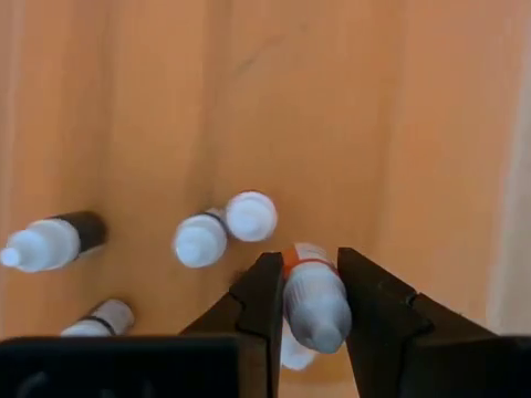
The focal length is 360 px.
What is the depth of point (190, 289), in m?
0.154
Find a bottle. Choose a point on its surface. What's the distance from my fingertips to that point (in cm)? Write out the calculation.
Where the fingertips would meet: at (310, 261), depth ~ 10.9 cm
Bottle: at (65, 236), depth ~ 12.3 cm
Forward = object depth - fingertip depth = 12.3 - 10.9 = 1.4 cm
Right of the fingertips ~ -8.3 cm
Down from the fingertips ~ -0.6 cm
Straight-line distance = sqrt(forward**2 + right**2 + down**2) = sqrt(1.4**2 + (-8.3)**2 + (-0.6)**2) = 8.4 cm
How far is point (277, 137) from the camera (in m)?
0.153
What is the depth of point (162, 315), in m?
0.154
